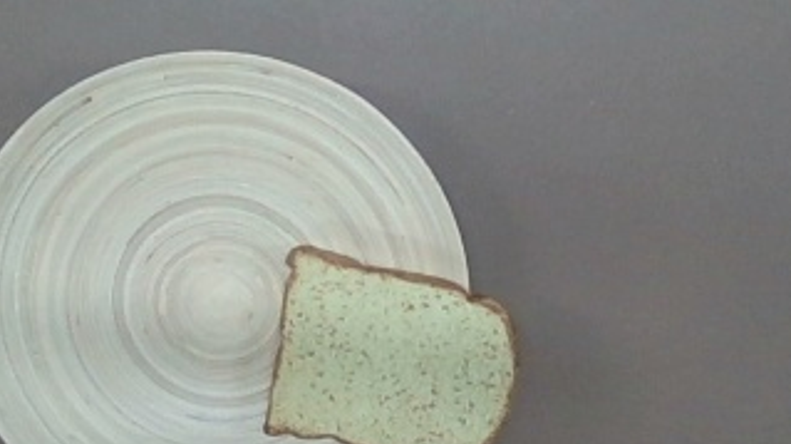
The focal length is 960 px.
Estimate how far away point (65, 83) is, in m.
0.57
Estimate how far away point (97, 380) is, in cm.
58.8
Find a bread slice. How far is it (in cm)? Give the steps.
Location: (393, 363)
Edge pixels: (281, 337), (511, 388)
Size in pixels = √((511 − 281)² + (388 − 337)²) = 236 px
Actual size ≈ 13.8 cm
Depth = focal length × actual size ÷ size in pixels = 960 × 13.8 ÷ 236 = 56.1 cm
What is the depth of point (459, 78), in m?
0.58
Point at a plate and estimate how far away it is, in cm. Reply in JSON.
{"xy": [135, 224], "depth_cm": 57.5}
